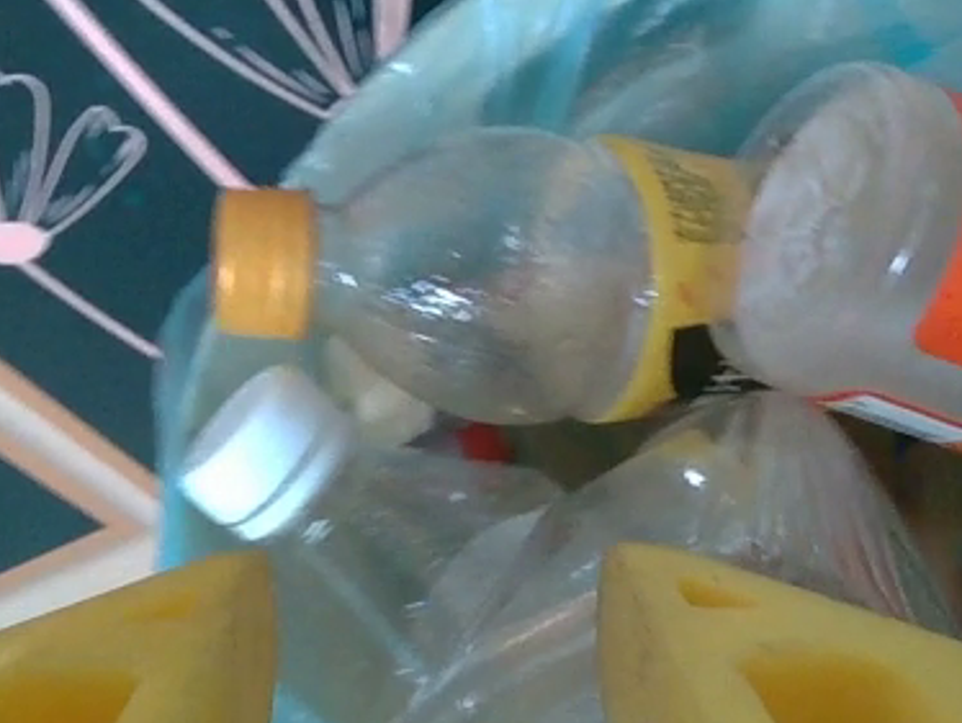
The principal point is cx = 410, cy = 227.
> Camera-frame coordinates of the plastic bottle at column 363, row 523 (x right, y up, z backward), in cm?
(-0.9, -5.6, -19.2)
